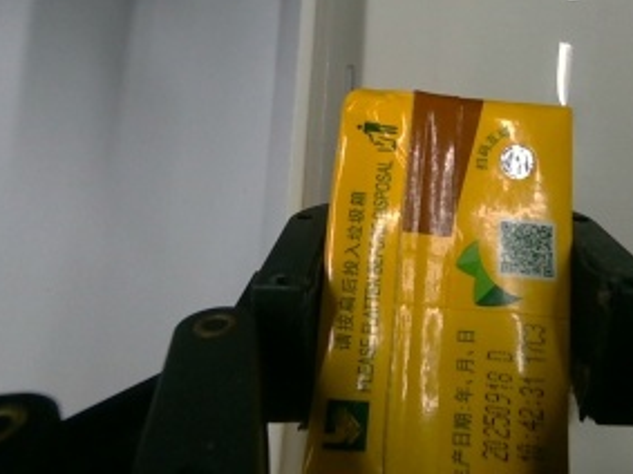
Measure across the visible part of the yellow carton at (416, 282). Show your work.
Actual size ≈ 3.9 cm
Edges: (326, 281), (568, 286)
Apparent size = √((568 − 326)² + (286 − 281)²) = 242 px
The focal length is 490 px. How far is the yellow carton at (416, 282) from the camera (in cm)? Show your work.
Depth = focal length × actual size / apparent size = 490 × 3.9 / 242 = 7.9 cm
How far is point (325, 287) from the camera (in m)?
0.078
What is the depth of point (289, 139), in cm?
20.0
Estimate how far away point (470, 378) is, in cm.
7.4
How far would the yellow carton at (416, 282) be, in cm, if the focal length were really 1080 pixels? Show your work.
Depth = focal length × actual size / apparent size = 1080 × 3.9 / 242 = 17.4 cm
